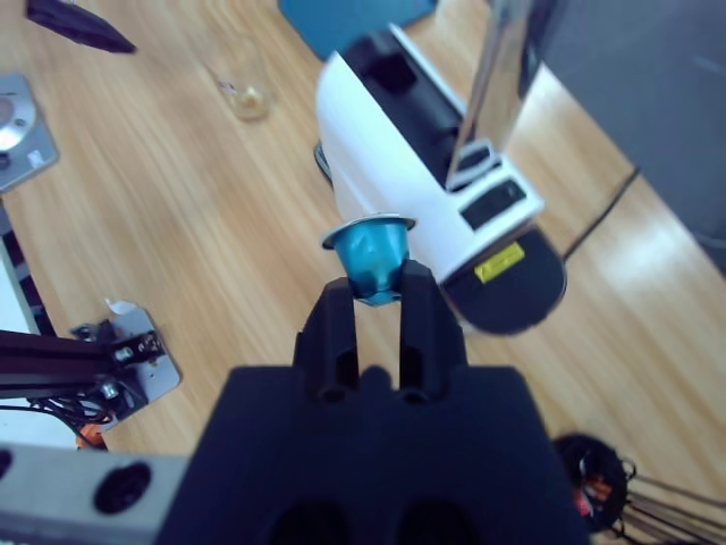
- whether the white machine at (397, 136) is farther from the viewer than the spot at pixel (593, 35)
Return JSON.
- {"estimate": false}
- Can you tell how far the spot at pixel (689, 124) is from the camera, in mm? Return JSON.
- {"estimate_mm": 1469}
- how far away is the spot at pixel (238, 181) from the camera in this shot
[mm] Return JSON.
- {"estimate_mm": 467}
- Depth estimate for the spot at pixel (634, 375), please. [mm] Return JSON.
- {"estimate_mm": 434}
- i need the depth for the spot at pixel (182, 82)
[mm] Return JSON.
- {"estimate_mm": 496}
- What is the distance between the camera and the spot at pixel (323, 186), in mm? Return JSON.
- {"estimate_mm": 472}
- What's the distance to the spot at pixel (132, 186) from the camera position, in mm? Return JSON.
- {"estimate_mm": 456}
- What is the true 3D distance from the spot at pixel (323, 186) to the white machine at (397, 136), in mm? Return JSON.
- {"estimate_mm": 241}
